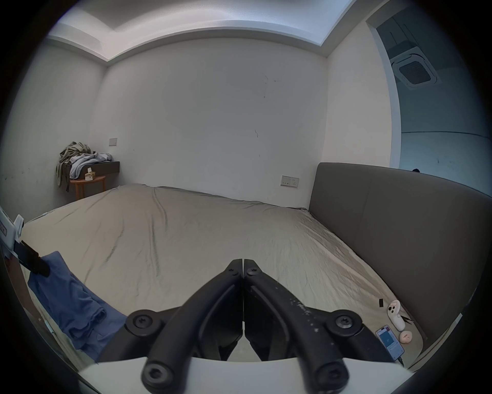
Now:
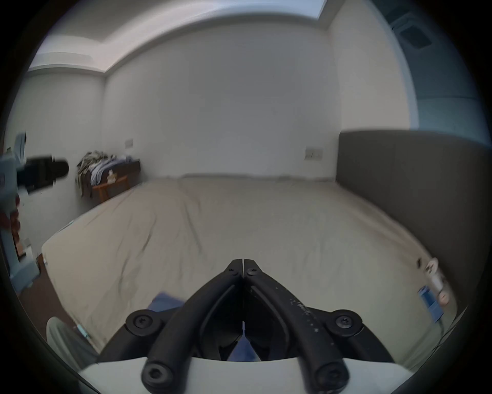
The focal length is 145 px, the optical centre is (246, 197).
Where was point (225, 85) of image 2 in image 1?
[214, 101]
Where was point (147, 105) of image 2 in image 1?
[137, 107]
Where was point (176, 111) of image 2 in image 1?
[162, 119]
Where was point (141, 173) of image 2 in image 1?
[119, 175]
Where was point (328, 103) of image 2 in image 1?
[312, 133]
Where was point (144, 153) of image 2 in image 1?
[125, 155]
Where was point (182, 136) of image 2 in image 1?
[164, 146]
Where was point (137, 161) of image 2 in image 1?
[118, 163]
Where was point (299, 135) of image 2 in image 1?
[277, 162]
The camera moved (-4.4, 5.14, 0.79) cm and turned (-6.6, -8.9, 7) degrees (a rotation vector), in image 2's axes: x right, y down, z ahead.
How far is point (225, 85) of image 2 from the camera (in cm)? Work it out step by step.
Match in image 1: (214, 101)
Lens distortion: too large to triangulate
Depth by eye ~ 111.3 cm
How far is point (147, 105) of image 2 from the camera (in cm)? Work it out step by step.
Match in image 1: (137, 107)
Lens distortion: too large to triangulate
Depth by eye ~ 122.8 cm
